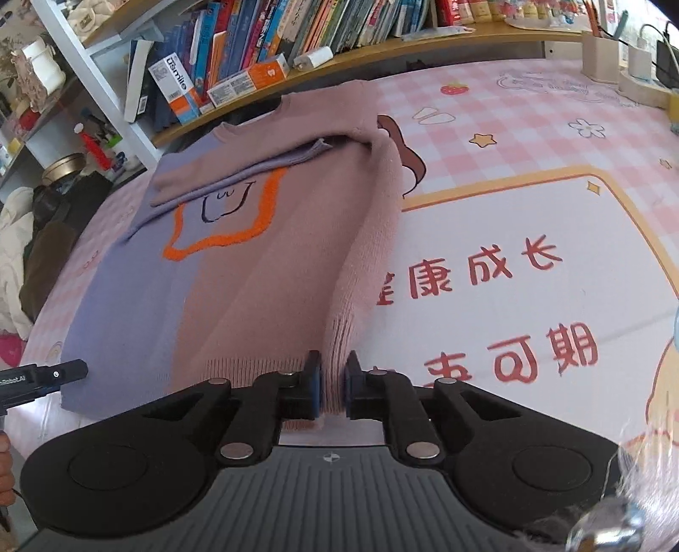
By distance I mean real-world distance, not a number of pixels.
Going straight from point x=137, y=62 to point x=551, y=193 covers 63 centimeters.
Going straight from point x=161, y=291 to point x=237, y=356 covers 14 centimeters.
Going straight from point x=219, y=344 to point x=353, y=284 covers 9 centimeters.
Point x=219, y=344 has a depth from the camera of 18 centimeters.
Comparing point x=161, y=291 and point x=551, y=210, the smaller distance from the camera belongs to point x=551, y=210.
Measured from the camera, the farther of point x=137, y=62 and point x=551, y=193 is point x=137, y=62.
